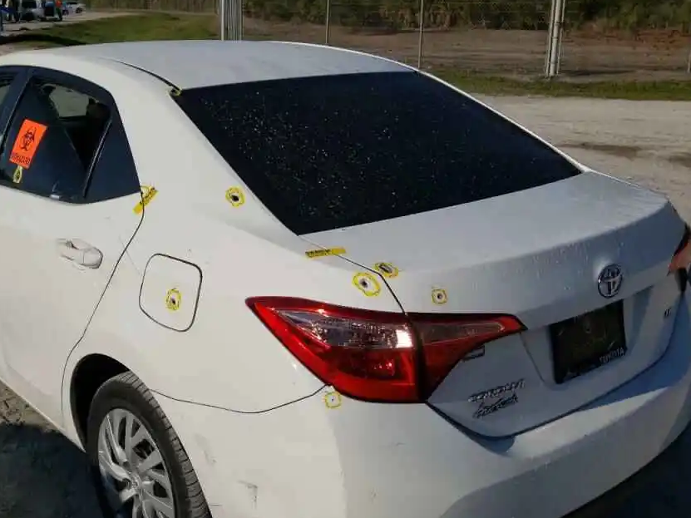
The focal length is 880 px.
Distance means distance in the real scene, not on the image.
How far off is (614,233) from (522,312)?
508 mm

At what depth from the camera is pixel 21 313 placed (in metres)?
3.13

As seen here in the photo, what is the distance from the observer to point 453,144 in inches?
124

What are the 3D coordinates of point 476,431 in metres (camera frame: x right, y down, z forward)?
(0.33, 0.44, 2.25)

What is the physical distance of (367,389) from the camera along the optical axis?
2.15m

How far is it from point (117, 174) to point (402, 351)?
124cm

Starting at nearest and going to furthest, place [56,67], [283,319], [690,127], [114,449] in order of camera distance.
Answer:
[283,319] → [114,449] → [56,67] → [690,127]

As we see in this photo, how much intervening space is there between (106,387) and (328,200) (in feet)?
3.05

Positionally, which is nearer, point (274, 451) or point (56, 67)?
point (274, 451)

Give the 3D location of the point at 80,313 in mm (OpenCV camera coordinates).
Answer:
(-857, 177, 2783)

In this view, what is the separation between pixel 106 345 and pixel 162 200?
1.58ft

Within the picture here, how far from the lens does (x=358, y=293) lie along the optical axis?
2.17 m

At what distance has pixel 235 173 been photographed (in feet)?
8.60

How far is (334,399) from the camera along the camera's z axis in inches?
84.3

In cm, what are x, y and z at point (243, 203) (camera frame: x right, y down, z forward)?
(-30, -16, 253)

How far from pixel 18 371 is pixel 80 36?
32.8 m

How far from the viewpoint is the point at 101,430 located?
112 inches

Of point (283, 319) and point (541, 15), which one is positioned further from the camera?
point (541, 15)

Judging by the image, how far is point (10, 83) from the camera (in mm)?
3609

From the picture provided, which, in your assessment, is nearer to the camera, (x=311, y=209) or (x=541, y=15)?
(x=311, y=209)

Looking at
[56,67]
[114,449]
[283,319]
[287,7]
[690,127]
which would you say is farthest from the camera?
[287,7]

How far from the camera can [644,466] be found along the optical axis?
105 inches

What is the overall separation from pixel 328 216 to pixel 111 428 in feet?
3.35
